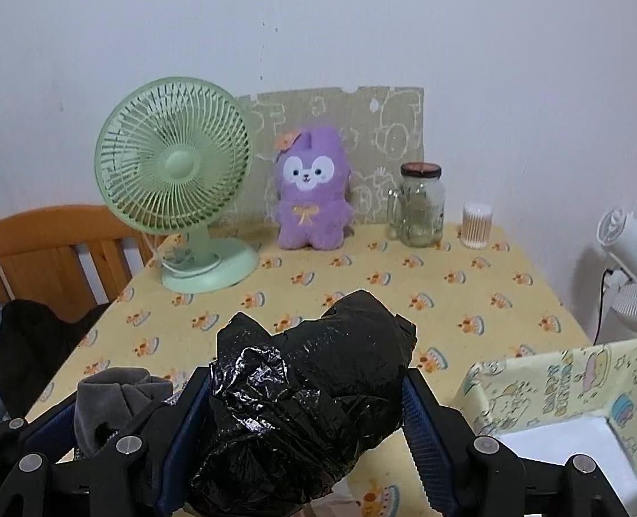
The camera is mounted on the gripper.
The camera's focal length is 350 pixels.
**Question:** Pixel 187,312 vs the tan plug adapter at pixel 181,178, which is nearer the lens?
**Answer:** No tan plug adapter visible

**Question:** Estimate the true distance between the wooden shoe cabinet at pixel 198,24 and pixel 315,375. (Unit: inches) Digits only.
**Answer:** No wooden shoe cabinet in view

